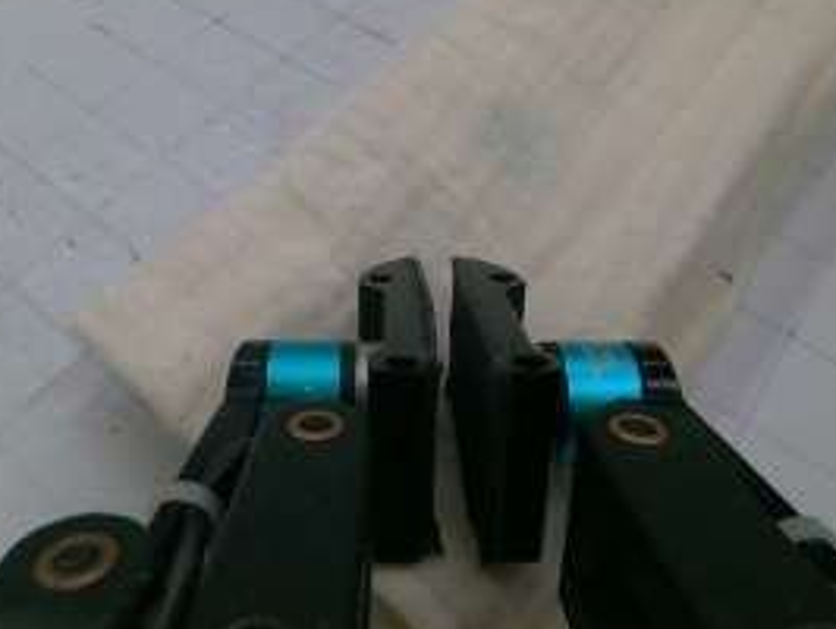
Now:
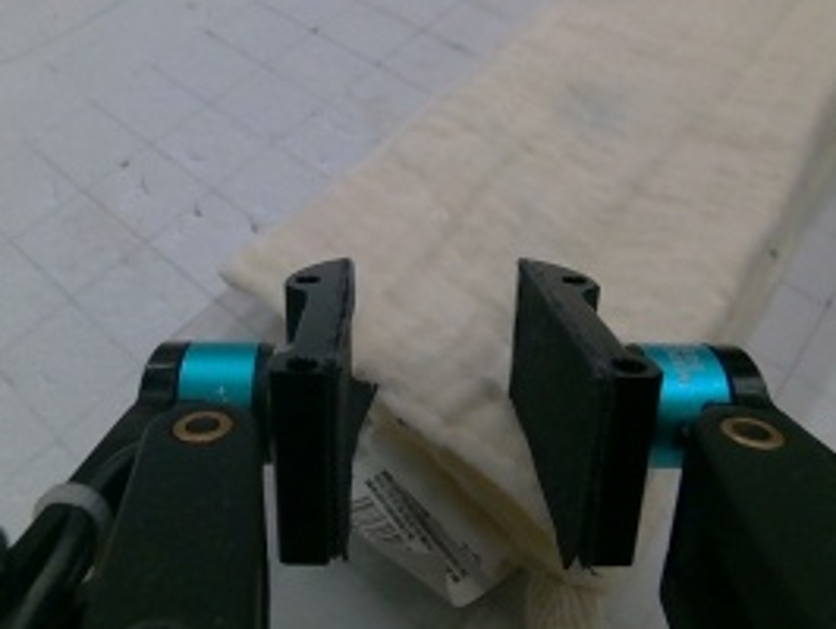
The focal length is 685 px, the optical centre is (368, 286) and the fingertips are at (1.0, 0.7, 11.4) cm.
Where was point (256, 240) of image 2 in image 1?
[113, 283]
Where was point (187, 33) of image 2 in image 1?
[73, 27]
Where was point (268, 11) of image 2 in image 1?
out of view
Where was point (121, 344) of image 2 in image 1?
out of view
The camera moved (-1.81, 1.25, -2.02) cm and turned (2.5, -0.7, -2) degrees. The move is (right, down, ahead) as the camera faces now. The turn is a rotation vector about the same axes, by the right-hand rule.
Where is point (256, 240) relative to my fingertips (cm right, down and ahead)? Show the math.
In image 1: (113, 283)
Lens distortion: small
Without the rotation = (113, 283) rotated by (-2.5, 0.7, 2) degrees = (122, 304)
Shift in x = 122 - 256 = -134 px
Pixels from centre = 122 - 368 = -246 px
Depth = (focal length * move right - pixels from centre * move ahead) / shift = (685 * (-1.81) - (-246) * (-2.02)) / (-134) = (-1239.85 - 496.92) / (-134) = -1736.77 / (-134) = 13.0 cm
Right of the camera = (x - centre x) * depth / focal length = (256 - 368) * 13.0 / 685 = -2.1 cm
Down from the camera = (y - centre y) * depth / focal length = (240 - 286) * 13.0 / 685 = -0.9 cm
Offset = (right, down, depth) - fingertips = (-2.1, -0.9, 13.0) - (1.0, 0.7, 11.4) = (-3.1, -1.6, 1.6) cm
Between the fingers? no
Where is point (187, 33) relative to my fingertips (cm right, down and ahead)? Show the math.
In image 1: (73, 27)
Lens distortion: small
Without the rotation = (73, 27) rotated by (-2.5, 0.7, 2) degrees = (96, 52)
Shift in x = 96 - 187 = -91 px
Pixels from centre = 96 - 368 = -272 px
Depth = (focal length * move right - pixels from centre * move ahead) / shift = (685 * (-1.81) - (-272) * (-2.02)) / (-91) = (-1239.85 - 549.44) / (-91) = -1789.29 / (-91) = 19.7 cm
Right of the camera = (x - centre x) * depth / focal length = (187 - 368) * 19.7 / 685 = -5.2 cm
Down from the camera = (y - centre y) * depth / focal length = (33 - 286) * 19.7 / 685 = -7.3 cm
Offset = (right, down, depth) - fingertips = (-5.2, -7.3, 19.7) - (1.0, 0.7, 11.4) = (-6.2, -8.0, 8.3) cm
Between the fingers? no
